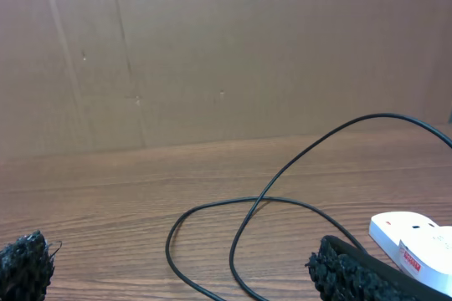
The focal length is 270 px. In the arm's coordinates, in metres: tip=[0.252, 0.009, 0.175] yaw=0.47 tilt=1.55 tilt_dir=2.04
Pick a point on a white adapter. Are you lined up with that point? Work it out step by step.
White adapter: pixel (418, 242)
Where the gripper would land if lowered vertically: below the picture
Gap right in the picture ≈ 0.196 m
Gap up in the picture ≈ 0.117 m
Picture right, in the arm's axes = (cos(yaw), sin(yaw)) = (cos(0.47), sin(0.47)) = (0.892, 0.453)
Picture up, in the arm's axes = (-sin(yaw), cos(yaw)) = (-0.453, 0.892)
Move = gap right × picture right + gap up × picture up = 0.196 × (0.892, 0.453) + 0.117 × (-0.453, 0.892) = (0.122, 0.193) m
Goal = tip + move = (0.252, 0.009) + (0.122, 0.193) = (0.374, 0.202) m
Length of the move = √(0.122² + 0.193²) = 0.228 m
Lined up (within 0.02 m)? 0.228 ≥ 0.02, so no
